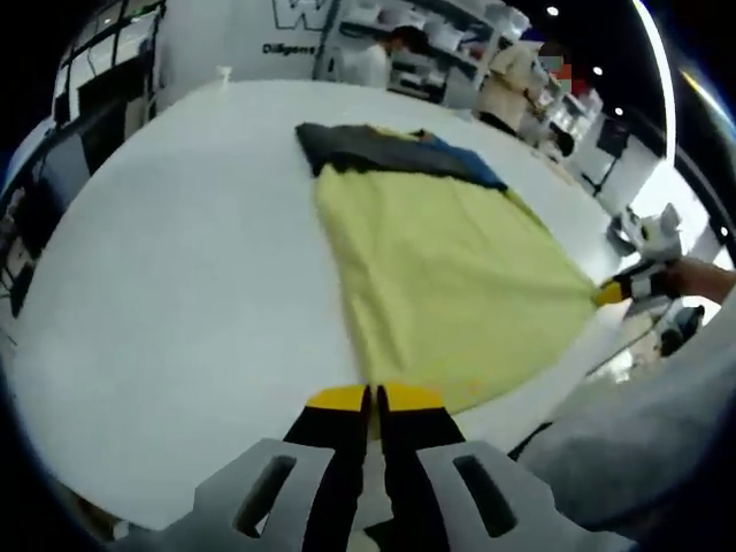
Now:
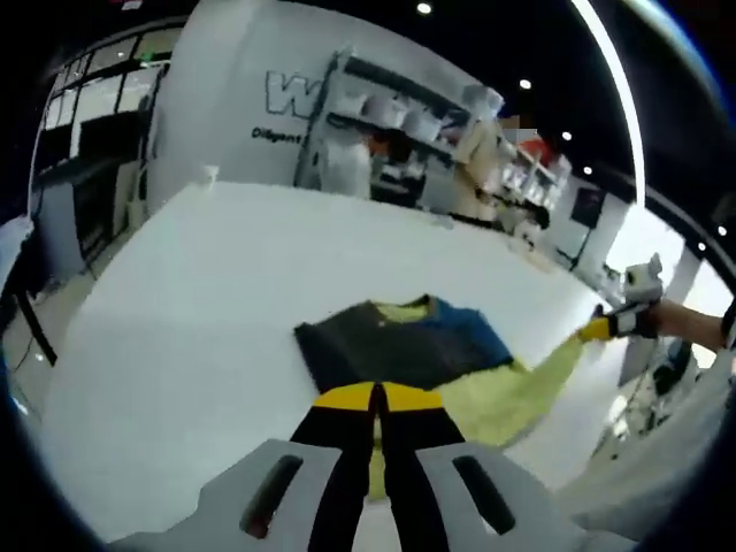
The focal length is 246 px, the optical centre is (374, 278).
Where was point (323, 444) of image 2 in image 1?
on the gripper
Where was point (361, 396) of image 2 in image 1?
on the gripper
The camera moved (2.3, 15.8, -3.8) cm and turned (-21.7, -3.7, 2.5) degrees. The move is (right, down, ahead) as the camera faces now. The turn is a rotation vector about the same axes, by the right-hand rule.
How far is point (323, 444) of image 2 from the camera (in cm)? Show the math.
Match in image 1: it moves with the camera, so can't triangulate
Depth ≈ 6.5 cm
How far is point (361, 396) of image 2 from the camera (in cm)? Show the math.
Match in image 1: it moves with the camera, so can't triangulate
Depth ≈ 9.7 cm
